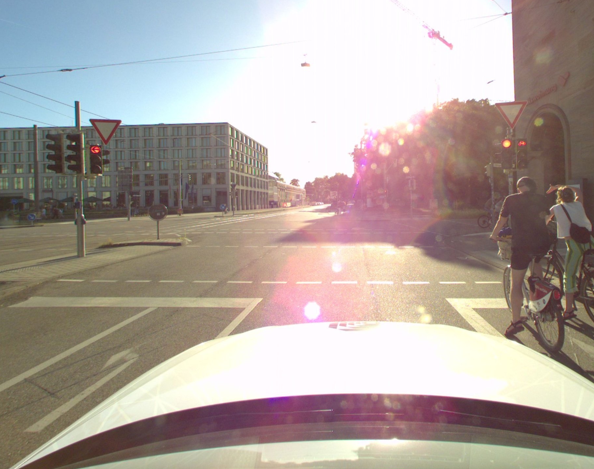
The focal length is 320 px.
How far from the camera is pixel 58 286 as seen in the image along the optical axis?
280 inches

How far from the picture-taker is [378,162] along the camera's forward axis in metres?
43.6

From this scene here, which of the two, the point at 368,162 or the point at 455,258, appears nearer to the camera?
the point at 455,258

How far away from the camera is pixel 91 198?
291 feet

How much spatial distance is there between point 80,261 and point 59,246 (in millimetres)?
5933

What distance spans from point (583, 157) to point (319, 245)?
932 centimetres

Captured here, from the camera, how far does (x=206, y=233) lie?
17494 mm

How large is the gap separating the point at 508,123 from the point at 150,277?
952cm

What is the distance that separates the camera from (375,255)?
9415 mm

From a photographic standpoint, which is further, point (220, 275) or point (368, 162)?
point (368, 162)

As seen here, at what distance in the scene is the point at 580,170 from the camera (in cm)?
882

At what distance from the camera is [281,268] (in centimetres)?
792

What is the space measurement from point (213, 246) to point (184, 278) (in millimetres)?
4997

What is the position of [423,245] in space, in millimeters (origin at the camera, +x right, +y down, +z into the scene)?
(4593, 430, 10924)

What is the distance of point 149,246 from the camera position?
12303mm

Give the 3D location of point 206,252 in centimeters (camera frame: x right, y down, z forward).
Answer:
(-276, 52, 1086)

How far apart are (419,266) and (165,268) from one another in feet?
20.2

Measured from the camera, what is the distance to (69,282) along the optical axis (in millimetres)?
7325

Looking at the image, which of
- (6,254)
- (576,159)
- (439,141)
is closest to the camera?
(576,159)

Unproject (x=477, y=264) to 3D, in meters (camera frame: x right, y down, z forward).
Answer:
(4.53, 0.76, 7.43)

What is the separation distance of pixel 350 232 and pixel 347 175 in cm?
5986

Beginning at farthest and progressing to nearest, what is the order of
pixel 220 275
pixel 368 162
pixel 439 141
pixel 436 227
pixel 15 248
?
pixel 368 162 > pixel 439 141 > pixel 436 227 > pixel 15 248 > pixel 220 275

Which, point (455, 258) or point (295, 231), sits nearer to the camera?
point (455, 258)
